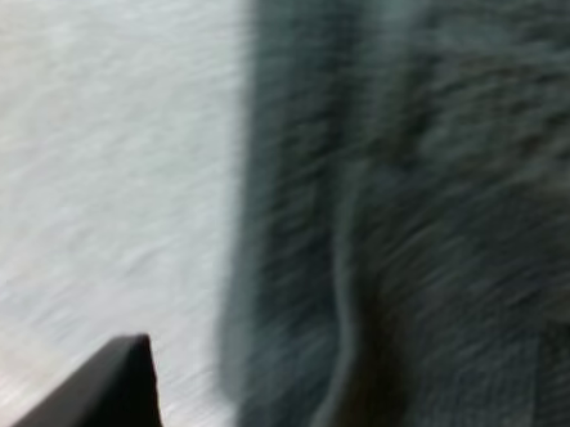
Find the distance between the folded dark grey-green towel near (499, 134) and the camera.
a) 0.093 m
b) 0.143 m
b
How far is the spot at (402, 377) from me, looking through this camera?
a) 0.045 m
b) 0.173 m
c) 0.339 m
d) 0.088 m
b
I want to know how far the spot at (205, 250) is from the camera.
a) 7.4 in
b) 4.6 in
a
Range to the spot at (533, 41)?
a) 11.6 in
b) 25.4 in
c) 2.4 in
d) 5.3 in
d
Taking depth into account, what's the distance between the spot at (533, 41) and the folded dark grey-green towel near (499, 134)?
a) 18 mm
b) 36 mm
a
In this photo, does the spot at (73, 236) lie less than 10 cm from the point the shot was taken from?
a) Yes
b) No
b
